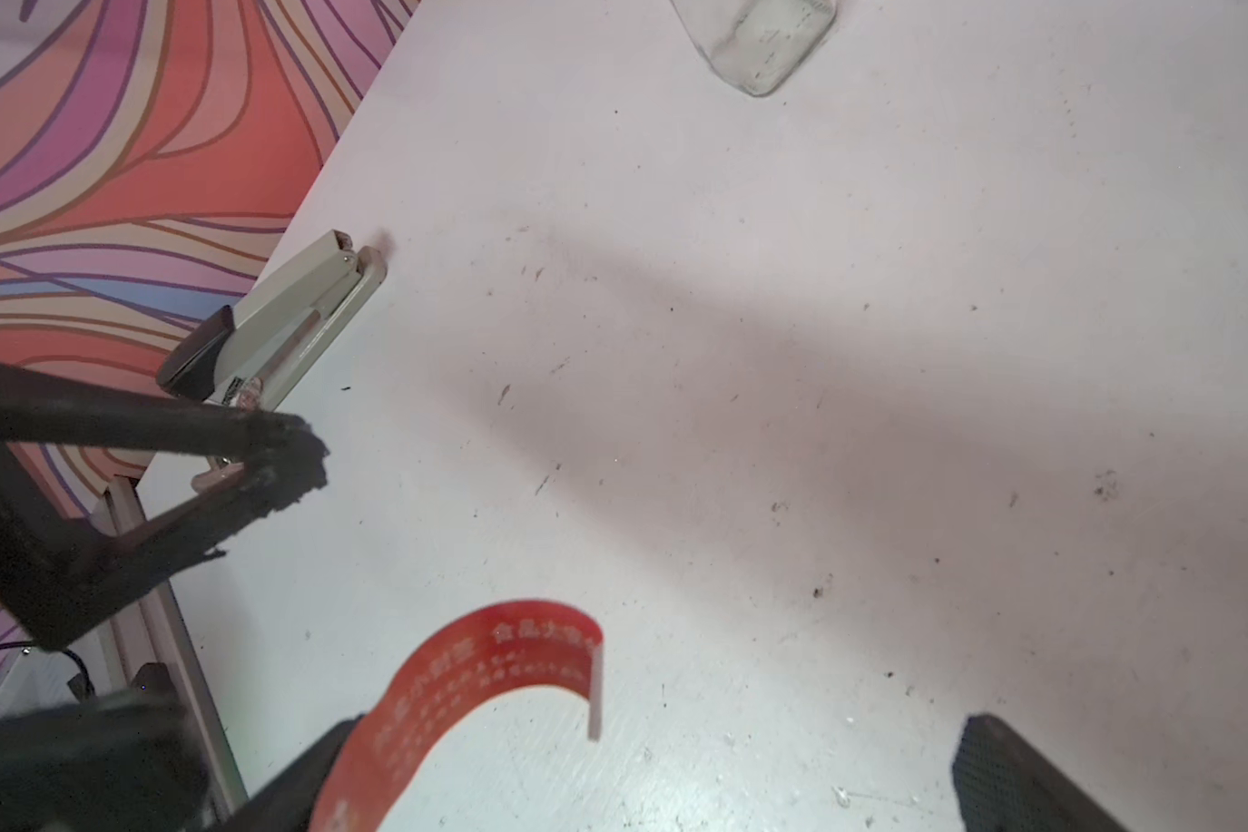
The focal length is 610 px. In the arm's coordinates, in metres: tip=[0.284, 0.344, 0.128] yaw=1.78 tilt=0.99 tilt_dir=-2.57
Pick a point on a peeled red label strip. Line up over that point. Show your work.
Peeled red label strip: at (471, 661)
Going straight down, the gripper lands at: (851, 732)
Offset right in the image: about -0.038 m
Offset up in the image: about 0.012 m
Image right, in the arm's axes = (cos(yaw), sin(yaw)) = (cos(1.78), sin(1.78)) = (-0.208, 0.978)
Image up, in the arm's axes = (-sin(yaw), cos(yaw)) = (-0.978, -0.208)
Move = offset right * image right + offset up * image up = -0.038 * (-0.208, 0.978) + 0.012 * (-0.978, -0.208) = (-0.004, -0.040) m
New position = tip + move = (0.284, 0.344) + (-0.004, -0.040) = (0.280, 0.304) m
Distance to move = sqrt((-0.004)^2 + (-0.040)^2) = 0.040 m
Lined up to begin with (within 0.02 m)? 0.040 >= 0.02, so no
